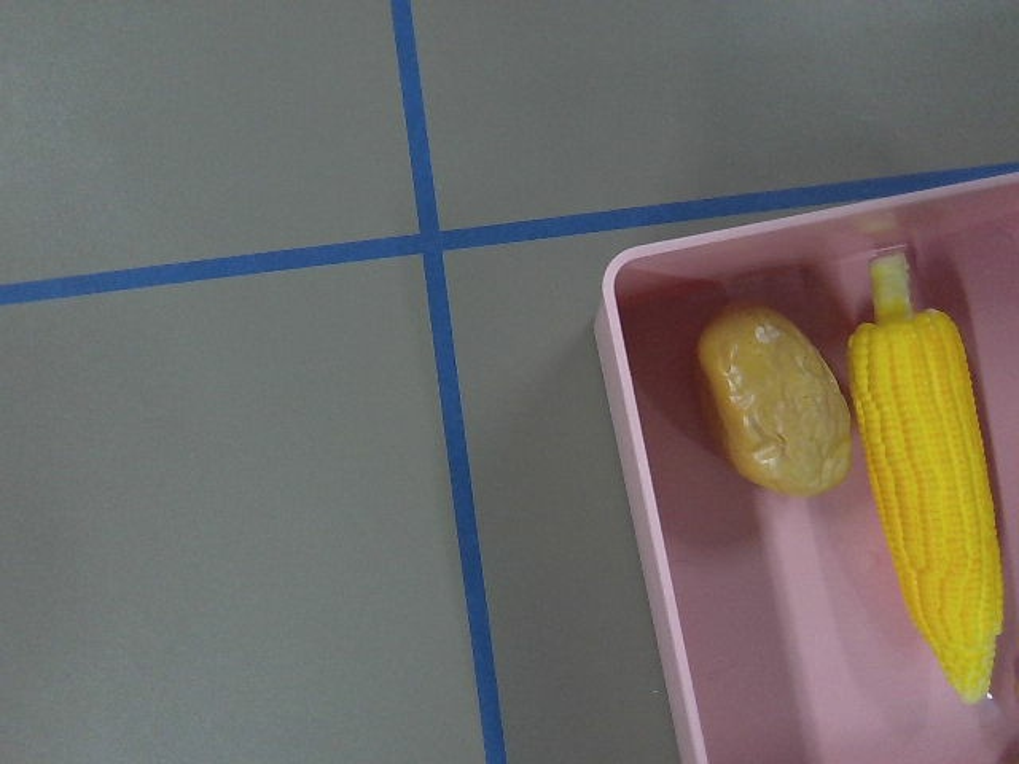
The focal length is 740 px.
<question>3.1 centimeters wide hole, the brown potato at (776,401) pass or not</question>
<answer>Nope</answer>
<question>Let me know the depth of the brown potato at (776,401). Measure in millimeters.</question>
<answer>327 millimeters</answer>
